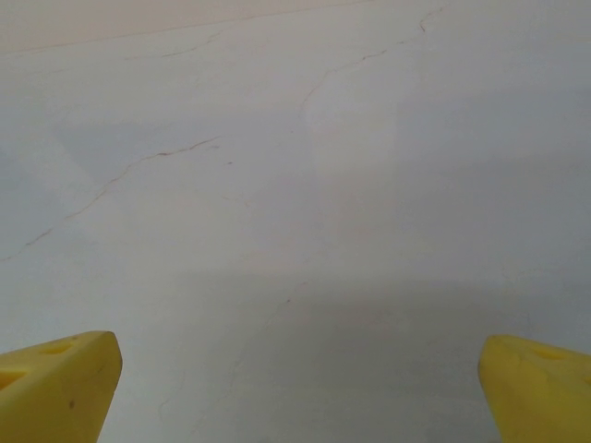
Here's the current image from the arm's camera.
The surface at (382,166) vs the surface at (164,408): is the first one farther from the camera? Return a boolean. True
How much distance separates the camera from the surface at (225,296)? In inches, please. 7.5
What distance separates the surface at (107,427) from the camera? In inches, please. 6.2
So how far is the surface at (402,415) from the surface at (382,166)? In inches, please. 5.6
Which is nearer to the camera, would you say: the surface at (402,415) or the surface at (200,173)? surface at (402,415)
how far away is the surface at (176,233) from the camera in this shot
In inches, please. 8.8
